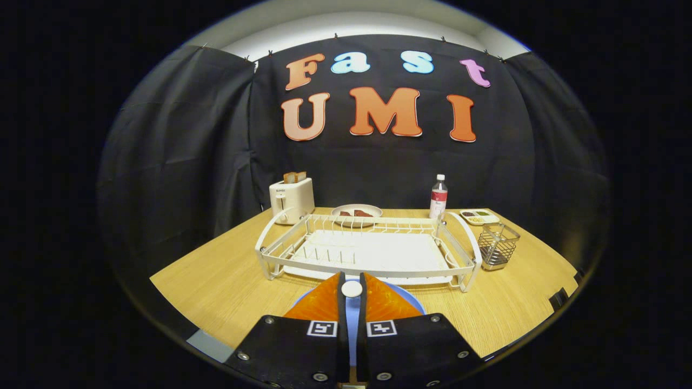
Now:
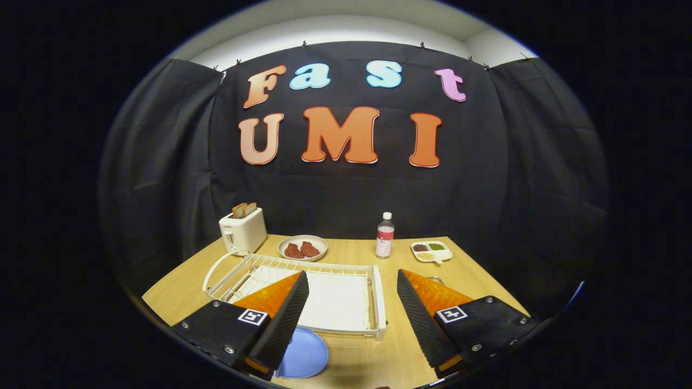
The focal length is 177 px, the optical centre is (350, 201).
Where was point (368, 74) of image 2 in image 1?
[404, 62]
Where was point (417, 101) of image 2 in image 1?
[450, 85]
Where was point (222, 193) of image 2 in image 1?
[262, 172]
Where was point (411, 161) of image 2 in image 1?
[452, 136]
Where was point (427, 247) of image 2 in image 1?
[474, 214]
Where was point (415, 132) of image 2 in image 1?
[452, 111]
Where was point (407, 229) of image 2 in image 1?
[451, 200]
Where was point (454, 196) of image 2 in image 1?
[491, 170]
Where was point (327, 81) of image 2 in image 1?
[367, 66]
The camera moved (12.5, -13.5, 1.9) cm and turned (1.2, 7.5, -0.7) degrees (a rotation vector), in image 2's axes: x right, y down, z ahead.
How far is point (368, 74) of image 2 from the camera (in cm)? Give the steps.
Match in image 1: (404, 62)
Lens distortion: too large to triangulate
Depth by eye ≈ 66.3 cm
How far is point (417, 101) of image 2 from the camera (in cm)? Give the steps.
Match in image 1: (450, 85)
Lens distortion: too large to triangulate
Depth by eye ≈ 68.4 cm
